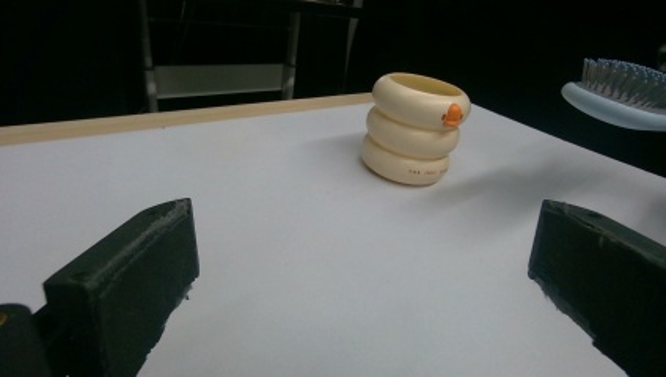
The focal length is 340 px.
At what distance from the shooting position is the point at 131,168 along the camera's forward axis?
0.311 meters

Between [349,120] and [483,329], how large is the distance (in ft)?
1.179

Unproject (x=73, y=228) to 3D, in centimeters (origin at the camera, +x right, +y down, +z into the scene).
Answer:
(-18.3, 2.8, 23.7)

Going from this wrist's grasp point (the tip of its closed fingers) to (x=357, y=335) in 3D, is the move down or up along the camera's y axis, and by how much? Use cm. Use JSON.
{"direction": "down", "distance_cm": 8.1}

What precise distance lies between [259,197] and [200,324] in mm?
135

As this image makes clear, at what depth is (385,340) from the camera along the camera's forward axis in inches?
8.08

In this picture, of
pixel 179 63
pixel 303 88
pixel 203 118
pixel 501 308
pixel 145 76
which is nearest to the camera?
pixel 501 308

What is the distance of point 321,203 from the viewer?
12.48 inches

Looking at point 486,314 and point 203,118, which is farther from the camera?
point 203,118

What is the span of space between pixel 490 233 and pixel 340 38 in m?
2.376

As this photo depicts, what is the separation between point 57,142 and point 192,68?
4.670 ft

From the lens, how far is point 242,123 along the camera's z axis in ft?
1.440

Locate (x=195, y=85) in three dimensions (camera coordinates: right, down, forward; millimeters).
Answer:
(-667, -500, 1647)

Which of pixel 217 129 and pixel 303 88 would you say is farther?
pixel 303 88

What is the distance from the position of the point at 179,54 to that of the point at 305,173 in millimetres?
1642

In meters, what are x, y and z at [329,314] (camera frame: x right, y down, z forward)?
(-0.003, 0.079, 0.214)

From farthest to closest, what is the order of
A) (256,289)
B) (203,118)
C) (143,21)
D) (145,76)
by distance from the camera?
1. (145,76)
2. (143,21)
3. (203,118)
4. (256,289)

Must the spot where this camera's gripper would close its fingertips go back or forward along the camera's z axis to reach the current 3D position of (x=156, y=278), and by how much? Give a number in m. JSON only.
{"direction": "back", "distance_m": 0.043}

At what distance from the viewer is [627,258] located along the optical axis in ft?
0.214

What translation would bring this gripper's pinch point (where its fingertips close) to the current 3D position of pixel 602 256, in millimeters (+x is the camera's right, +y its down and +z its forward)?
(46, 7, -44)

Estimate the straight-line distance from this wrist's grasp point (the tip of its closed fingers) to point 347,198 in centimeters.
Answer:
21.8

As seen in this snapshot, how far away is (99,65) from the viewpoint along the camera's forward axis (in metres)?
1.178

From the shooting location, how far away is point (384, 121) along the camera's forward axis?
1.147ft

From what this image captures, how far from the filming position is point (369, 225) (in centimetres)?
30.1

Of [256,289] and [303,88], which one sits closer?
[256,289]

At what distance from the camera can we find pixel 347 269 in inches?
9.87

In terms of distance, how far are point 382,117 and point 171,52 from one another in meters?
1.658
